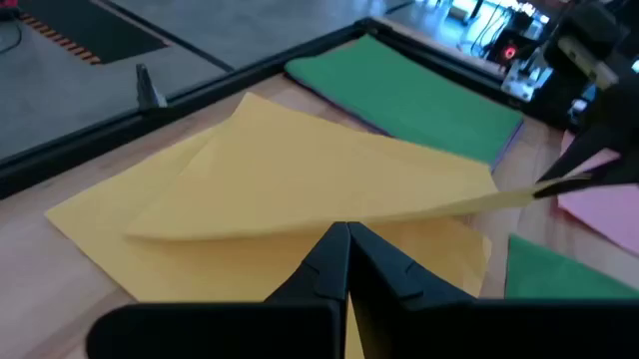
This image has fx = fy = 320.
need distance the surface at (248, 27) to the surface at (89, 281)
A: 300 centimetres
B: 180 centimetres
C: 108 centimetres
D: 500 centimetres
A: 300 centimetres
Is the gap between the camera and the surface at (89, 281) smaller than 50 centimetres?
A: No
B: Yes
B: Yes
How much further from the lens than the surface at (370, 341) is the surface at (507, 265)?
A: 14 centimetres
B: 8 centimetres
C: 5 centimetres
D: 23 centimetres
D: 23 centimetres
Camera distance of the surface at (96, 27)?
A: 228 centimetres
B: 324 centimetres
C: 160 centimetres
A: 228 centimetres
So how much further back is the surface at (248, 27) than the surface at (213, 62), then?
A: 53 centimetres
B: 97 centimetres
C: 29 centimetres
A: 53 centimetres
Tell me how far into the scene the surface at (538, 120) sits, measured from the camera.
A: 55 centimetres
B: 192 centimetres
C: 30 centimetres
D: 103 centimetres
A: 55 centimetres
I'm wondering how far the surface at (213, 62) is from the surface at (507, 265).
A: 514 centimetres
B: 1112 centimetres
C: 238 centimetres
C: 238 centimetres
